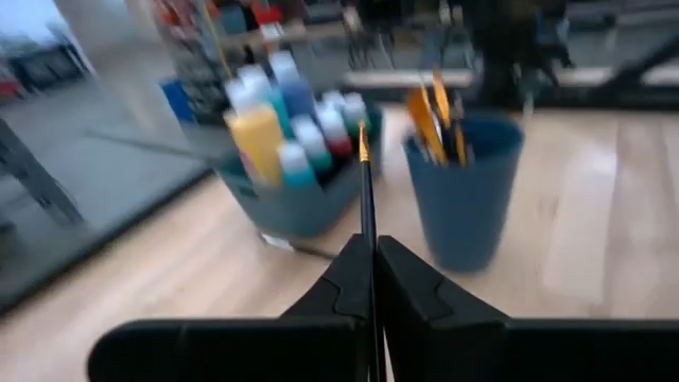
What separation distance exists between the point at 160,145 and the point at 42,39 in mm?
2667

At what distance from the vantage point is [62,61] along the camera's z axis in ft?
14.431

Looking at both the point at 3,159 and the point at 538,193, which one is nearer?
the point at 538,193

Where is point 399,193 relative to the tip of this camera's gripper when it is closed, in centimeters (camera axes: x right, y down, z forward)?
(6.1, -2.0, 32.0)

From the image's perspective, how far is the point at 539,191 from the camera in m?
0.384

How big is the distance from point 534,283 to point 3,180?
355.6 centimetres

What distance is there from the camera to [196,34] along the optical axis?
9.392 feet

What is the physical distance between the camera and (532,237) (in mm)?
329

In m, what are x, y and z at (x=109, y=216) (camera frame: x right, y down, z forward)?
(-1.543, 0.152, 2.258)

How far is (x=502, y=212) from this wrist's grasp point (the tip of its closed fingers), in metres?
0.183

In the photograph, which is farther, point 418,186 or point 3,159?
point 3,159

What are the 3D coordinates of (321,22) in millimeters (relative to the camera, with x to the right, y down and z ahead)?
(-129, -1076, 2149)

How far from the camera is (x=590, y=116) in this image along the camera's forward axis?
50.1 cm

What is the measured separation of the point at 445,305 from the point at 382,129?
1.309ft

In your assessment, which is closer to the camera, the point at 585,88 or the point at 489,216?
the point at 489,216

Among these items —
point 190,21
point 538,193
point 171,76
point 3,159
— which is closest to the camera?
point 538,193

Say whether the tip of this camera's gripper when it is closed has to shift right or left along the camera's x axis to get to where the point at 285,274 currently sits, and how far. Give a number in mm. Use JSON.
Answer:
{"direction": "left", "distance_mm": 67}

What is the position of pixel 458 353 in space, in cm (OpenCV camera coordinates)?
(1.6, 2.1, 4.6)

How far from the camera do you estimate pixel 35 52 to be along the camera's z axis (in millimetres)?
4167

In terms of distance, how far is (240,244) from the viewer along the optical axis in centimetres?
40.3

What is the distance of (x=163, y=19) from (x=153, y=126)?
1098 millimetres

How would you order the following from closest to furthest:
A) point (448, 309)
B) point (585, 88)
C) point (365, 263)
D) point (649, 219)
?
point (448, 309), point (365, 263), point (649, 219), point (585, 88)

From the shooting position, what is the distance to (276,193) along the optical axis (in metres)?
0.346

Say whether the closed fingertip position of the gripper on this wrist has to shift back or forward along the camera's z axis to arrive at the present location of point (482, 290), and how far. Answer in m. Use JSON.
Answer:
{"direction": "forward", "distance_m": 0.181}

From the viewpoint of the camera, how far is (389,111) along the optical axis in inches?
25.74

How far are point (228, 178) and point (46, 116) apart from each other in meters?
5.427

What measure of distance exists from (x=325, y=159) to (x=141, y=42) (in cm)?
559.1
